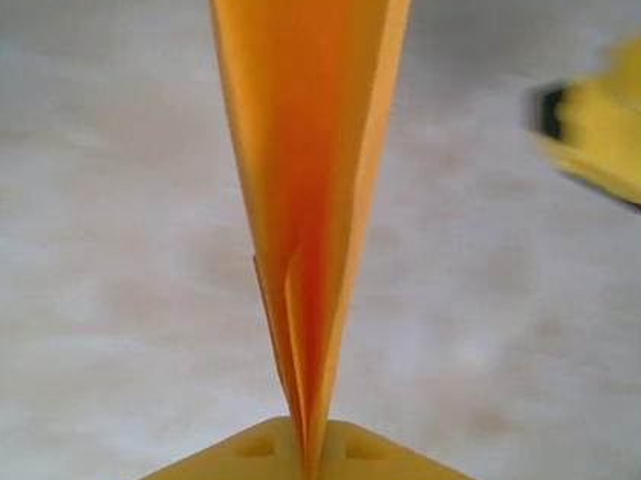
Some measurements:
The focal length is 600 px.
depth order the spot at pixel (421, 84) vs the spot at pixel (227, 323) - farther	The spot at pixel (421, 84)
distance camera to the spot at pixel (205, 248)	0.255 metres
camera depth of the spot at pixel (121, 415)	0.232 metres
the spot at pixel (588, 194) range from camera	0.382 metres
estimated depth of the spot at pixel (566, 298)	0.363 metres
